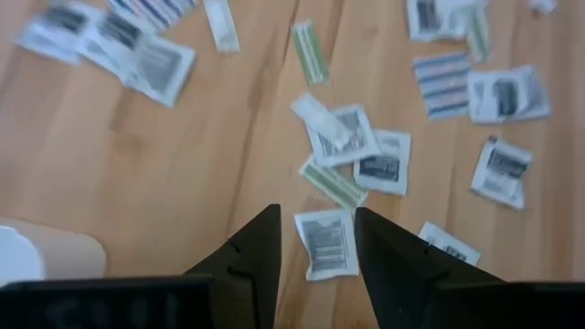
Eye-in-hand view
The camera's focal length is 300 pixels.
If the greenish strip @ 312,173 and the blue-striped bandage packet @ 441,71 swapped places, would the greenish strip @ 312,173 end up farther right in the picture?
yes
After a quarter turn clockwise of the image, which of the greenish strip @ 312,173 or the blue-striped bandage packet @ 441,71 lies closer to the left edge?
the greenish strip
Reading the image from its top edge downward, does the striped strip @ 307,45 come after the greenish strip @ 312,173?
no
From the viewpoint of someone standing in front of the camera but facing away from the lens, on which side, right or left, does the blue-striped bandage packet @ 441,71 sit relative to the striped strip @ 307,45?
right
